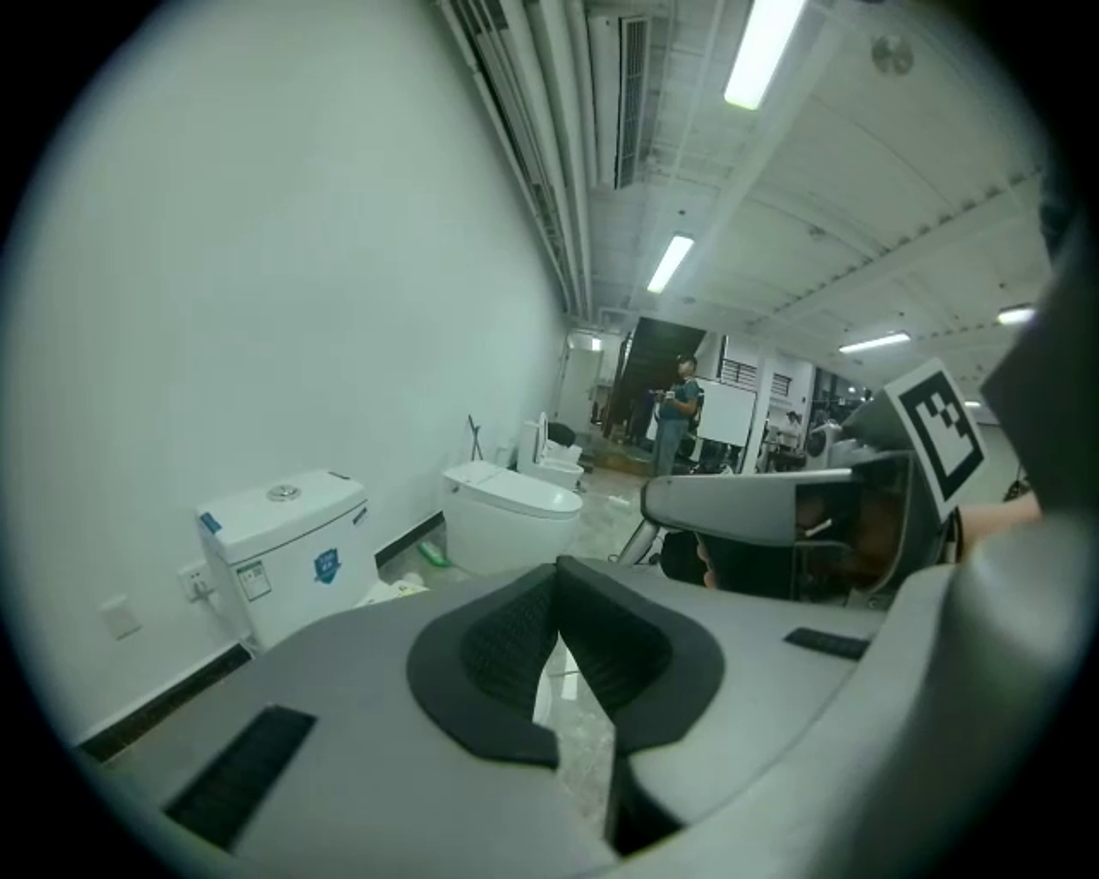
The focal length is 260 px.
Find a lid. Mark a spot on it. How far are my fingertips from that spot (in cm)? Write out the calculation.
Where the fingertips would meet: pixel (569, 556), depth ~ 11.0 cm
Lid: pixel (528, 495), depth ~ 120.5 cm
Ahead = object depth - fingertip depth = 120.5 - 11.0 = 109.5 cm
Right of the fingertips ~ -12.0 cm
Down from the fingertips ~ 22.0 cm
Straight-line distance = sqrt(ahead**2 + right**2 + down**2) = sqrt(109.5**2 + (-12.0)**2 + 22.0**2) = 112.3 cm
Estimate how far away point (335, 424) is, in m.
0.769
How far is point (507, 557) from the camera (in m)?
1.165
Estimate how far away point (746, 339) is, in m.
3.762
